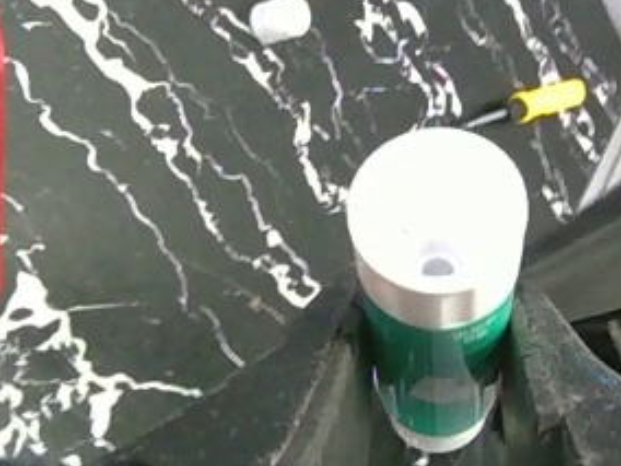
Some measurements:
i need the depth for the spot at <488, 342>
I'd say 11.8cm.
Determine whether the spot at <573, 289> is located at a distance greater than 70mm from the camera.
yes
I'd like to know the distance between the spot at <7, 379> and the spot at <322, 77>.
Estimated: 21.3cm.
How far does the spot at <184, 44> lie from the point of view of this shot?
42.5cm or so.
